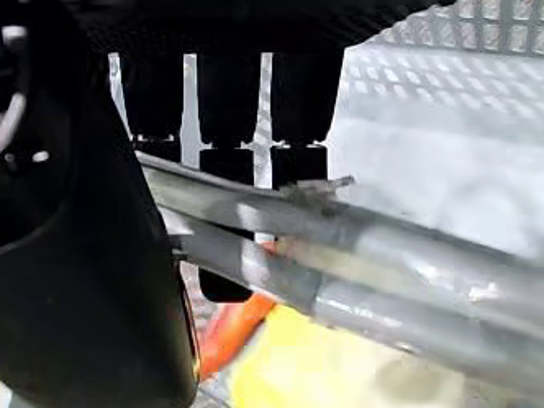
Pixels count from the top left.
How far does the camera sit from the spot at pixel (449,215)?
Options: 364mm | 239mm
364mm
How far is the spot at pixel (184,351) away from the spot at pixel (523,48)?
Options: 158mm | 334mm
334mm
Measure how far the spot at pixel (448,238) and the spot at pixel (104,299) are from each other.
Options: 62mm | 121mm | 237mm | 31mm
62mm
